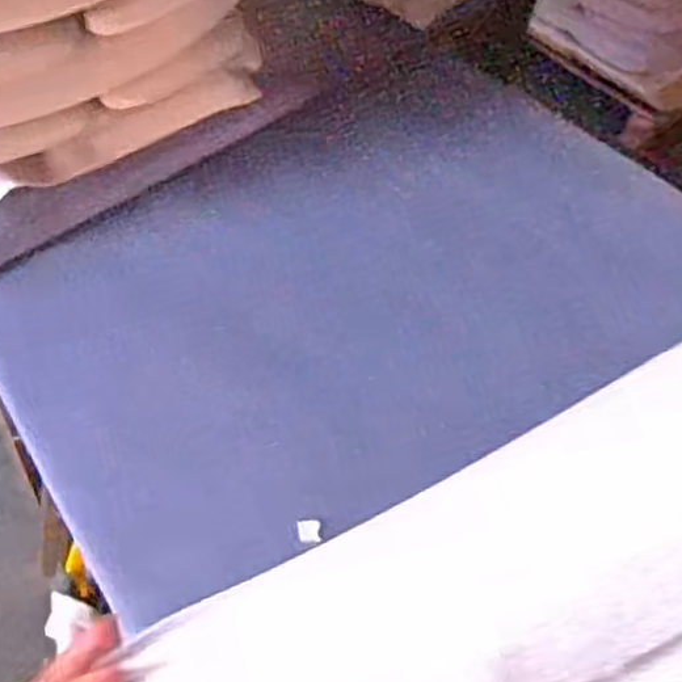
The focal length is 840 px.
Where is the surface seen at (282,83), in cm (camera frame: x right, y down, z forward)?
(-6.8, -31.2, 98.8)

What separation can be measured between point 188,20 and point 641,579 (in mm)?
718

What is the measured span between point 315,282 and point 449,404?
0.20 m

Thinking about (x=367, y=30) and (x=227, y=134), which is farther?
(x=367, y=30)

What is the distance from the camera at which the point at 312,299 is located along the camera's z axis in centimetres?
100.8

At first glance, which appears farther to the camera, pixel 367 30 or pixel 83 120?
pixel 367 30

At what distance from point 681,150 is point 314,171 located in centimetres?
141.3

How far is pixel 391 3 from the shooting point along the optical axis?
3.594ft

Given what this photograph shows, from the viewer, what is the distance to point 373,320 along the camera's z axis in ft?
3.31

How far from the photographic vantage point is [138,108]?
87.5 cm

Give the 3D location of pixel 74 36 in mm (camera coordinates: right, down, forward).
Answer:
(-258, -295, 759)

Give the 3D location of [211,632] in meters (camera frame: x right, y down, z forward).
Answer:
(-0.071, 0.150, 0.479)

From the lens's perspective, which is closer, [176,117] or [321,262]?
[176,117]

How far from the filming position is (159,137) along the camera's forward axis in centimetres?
91.1

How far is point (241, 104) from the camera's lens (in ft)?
3.13

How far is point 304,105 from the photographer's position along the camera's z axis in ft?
3.30

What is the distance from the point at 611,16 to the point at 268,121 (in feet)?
4.70

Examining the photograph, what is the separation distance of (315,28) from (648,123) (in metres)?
1.33

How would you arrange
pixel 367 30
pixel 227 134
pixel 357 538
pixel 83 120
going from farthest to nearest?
pixel 367 30 > pixel 227 134 > pixel 83 120 > pixel 357 538

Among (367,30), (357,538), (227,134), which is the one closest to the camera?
(357,538)

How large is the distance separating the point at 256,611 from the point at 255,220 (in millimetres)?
583

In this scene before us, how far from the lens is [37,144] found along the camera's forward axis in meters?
0.82

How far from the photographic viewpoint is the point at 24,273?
88.4 centimetres
